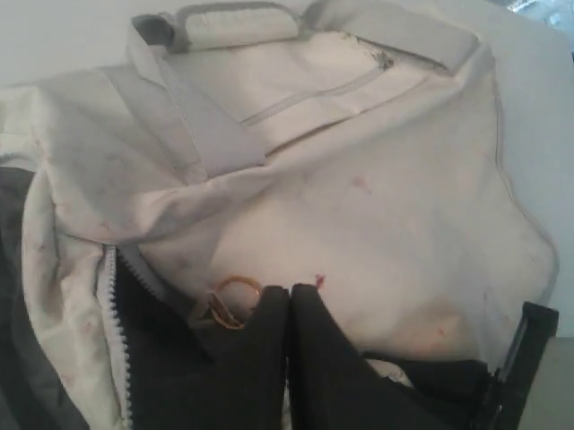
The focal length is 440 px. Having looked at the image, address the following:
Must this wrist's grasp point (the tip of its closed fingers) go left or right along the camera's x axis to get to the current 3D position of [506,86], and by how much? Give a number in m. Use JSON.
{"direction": "right", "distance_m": 0.293}

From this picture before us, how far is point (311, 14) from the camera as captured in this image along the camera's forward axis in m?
0.455

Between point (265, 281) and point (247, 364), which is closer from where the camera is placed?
point (247, 364)

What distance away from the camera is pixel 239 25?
407 millimetres

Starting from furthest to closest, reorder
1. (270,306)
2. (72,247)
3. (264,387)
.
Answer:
(72,247), (270,306), (264,387)

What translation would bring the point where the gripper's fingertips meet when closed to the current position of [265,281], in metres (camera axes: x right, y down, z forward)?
(-0.014, 0.019, 0.140)

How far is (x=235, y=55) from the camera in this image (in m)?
0.399

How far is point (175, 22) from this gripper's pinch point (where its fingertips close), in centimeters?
32.6

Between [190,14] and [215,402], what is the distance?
14.97 inches

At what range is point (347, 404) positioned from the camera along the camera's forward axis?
2.61 inches

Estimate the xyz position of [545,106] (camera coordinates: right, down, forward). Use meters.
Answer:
(0.369, -0.127, 0.633)

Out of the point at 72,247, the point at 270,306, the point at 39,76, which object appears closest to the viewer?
the point at 270,306

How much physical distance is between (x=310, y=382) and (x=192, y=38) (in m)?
0.359

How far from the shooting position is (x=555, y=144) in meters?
0.616

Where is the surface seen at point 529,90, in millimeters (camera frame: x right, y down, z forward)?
(340, -146, 622)

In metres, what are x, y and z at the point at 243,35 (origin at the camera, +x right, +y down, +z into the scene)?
(-0.039, -0.147, 0.407)

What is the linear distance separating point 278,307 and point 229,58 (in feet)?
1.094

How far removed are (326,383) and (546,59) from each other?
0.751m

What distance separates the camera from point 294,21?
1.444ft

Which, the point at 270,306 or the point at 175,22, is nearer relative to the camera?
the point at 270,306

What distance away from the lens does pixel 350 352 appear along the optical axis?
8.3 cm

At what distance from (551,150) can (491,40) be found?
0.170m

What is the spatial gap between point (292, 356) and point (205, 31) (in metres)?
0.350

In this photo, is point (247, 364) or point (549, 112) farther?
point (549, 112)

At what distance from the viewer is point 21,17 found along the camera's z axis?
0.336 metres

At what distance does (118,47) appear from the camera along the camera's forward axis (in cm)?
36.0

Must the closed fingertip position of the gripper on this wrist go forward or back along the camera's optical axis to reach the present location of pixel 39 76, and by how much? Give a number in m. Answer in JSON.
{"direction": "forward", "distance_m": 0.208}
